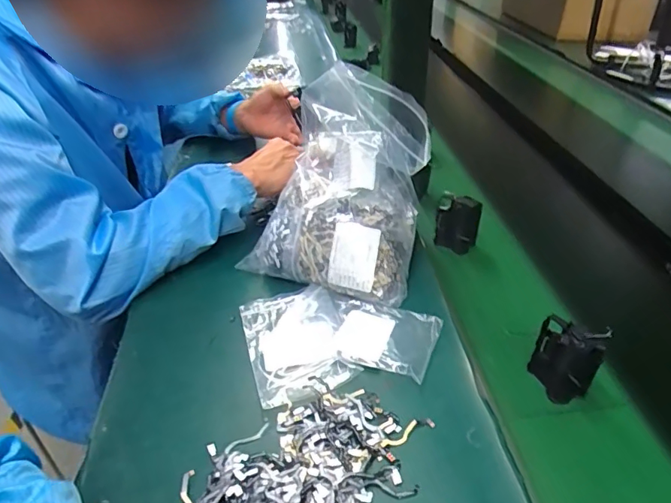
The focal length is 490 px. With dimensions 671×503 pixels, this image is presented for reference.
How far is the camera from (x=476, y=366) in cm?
46.5

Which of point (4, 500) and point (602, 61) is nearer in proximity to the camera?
point (4, 500)

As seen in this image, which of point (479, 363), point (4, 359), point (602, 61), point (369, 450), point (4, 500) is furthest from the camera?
point (602, 61)

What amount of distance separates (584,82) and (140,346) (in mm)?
1269

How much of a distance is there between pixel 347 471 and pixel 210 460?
4.36 inches

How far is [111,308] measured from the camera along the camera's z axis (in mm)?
560

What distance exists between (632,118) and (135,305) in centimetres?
115.4

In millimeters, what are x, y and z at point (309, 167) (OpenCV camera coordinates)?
(-31, -103, 601)

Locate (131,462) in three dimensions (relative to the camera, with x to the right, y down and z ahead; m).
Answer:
(-0.164, 0.172, 0.411)

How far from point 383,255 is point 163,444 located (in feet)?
0.90

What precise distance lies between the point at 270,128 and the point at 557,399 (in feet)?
2.09

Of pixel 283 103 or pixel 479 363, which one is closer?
pixel 479 363

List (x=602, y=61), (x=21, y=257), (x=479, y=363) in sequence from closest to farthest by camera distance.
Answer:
(x=479, y=363)
(x=21, y=257)
(x=602, y=61)

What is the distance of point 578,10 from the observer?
1394 mm

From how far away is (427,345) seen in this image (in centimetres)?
48.5

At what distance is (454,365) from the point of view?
0.46m

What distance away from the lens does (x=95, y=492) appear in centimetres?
38.8

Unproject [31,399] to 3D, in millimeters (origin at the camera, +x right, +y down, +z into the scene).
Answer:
(-488, 240, 828)

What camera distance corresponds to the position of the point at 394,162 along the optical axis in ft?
1.73

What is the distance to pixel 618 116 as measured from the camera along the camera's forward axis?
1.18 metres

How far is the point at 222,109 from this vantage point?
2.831ft

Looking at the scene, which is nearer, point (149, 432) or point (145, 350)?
point (149, 432)

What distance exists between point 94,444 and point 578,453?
40.6cm
